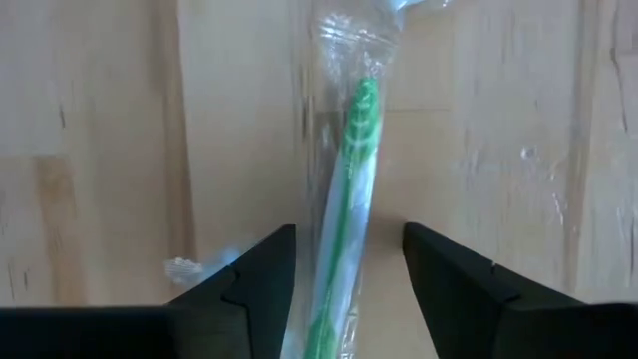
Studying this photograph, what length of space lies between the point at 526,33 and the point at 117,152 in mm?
137

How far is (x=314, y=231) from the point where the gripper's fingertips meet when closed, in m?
0.014

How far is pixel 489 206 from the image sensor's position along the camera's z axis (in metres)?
0.105

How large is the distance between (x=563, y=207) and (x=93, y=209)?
160 millimetres

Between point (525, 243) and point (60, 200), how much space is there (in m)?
0.162

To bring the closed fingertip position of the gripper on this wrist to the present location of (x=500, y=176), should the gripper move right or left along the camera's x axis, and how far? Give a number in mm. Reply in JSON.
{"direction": "right", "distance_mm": 46}

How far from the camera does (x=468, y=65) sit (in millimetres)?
98

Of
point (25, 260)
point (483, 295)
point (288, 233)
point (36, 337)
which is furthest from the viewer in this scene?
point (25, 260)

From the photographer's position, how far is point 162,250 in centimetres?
11.4

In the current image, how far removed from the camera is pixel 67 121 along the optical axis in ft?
0.360

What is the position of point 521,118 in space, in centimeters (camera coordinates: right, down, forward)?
(6.1, -1.9, 10.0)

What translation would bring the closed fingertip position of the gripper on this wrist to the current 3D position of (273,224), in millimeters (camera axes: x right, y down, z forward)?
(-28, -3, 1)

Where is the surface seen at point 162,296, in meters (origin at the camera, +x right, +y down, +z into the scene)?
(-0.060, 0.043, 0.117)

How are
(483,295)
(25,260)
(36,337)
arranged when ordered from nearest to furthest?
(36,337) < (483,295) < (25,260)

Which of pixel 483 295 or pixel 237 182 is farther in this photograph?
pixel 237 182

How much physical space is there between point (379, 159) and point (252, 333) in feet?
0.211

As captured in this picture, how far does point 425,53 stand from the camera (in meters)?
0.099

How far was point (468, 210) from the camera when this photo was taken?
0.105 meters

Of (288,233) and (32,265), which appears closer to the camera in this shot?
(288,233)

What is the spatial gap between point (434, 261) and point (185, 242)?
8.3 centimetres

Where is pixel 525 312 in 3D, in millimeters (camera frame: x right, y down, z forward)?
(33, 22, 52)

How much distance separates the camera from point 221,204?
0.362ft

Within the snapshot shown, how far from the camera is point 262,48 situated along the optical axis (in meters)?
0.101

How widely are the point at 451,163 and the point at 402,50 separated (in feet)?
0.126

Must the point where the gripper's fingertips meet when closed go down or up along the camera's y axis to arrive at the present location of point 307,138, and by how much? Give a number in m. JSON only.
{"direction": "up", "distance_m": 0.032}

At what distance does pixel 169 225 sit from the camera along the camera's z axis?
0.113m
